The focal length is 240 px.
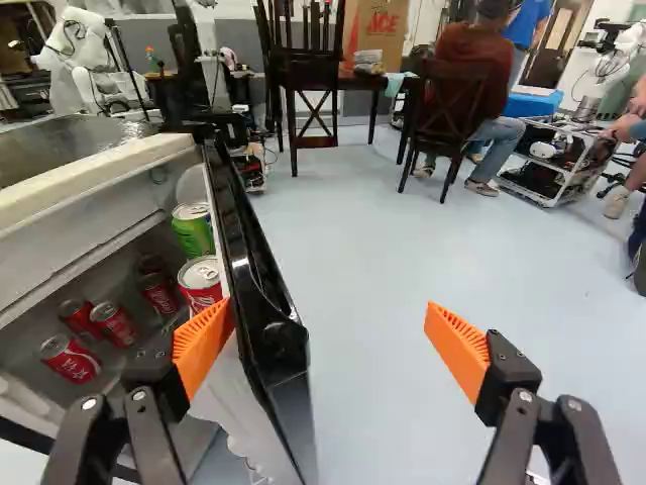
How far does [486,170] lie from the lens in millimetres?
1950

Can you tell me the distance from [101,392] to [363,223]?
1.46m

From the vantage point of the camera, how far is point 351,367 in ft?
2.96

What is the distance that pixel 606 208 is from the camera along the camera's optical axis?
74.33 inches

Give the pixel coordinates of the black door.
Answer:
(265,288)

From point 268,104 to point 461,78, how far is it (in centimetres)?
173.7

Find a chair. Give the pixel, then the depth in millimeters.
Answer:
(441, 111), 1602 millimeters

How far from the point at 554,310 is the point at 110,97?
131.48 inches

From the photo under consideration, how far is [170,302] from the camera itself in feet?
1.94

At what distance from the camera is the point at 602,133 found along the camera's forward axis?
1601 mm

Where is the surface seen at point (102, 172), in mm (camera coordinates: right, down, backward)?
(-305, -106, -311)

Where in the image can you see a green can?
(191,228)

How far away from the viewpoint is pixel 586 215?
185.9cm

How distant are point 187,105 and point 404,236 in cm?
245.8

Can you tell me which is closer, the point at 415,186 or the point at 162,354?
the point at 162,354

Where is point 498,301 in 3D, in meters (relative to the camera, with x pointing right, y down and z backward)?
(0.814, 0.241, -1.186)

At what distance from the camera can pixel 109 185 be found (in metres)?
0.32

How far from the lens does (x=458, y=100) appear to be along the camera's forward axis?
153.9 centimetres

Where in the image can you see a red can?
[202,280]

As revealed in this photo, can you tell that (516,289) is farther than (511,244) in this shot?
No

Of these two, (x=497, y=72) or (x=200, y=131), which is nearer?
(x=200, y=131)
